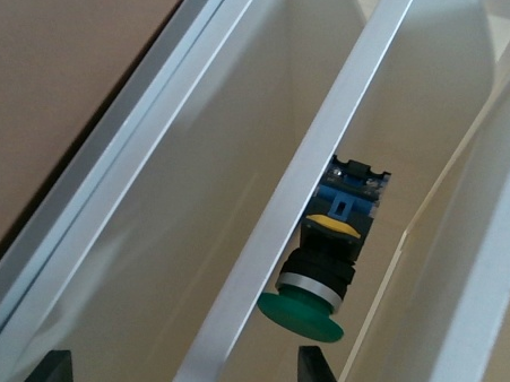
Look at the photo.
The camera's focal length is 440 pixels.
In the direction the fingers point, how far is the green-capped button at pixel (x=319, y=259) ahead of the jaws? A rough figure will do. 0.03 m
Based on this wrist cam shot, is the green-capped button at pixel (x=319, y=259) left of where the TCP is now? no
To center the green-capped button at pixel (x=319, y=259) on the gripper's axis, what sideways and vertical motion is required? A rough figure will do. right: 0.06 m, up: 0.03 m
